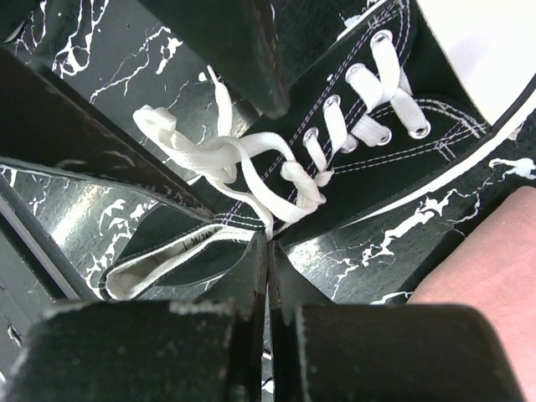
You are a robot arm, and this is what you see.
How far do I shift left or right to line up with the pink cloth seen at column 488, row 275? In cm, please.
right: 10.9
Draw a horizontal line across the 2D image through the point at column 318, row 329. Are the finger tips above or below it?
above
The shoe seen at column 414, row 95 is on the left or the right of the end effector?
right
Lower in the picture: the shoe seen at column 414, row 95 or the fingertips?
the fingertips
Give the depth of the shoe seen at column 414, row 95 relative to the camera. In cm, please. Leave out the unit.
14.1
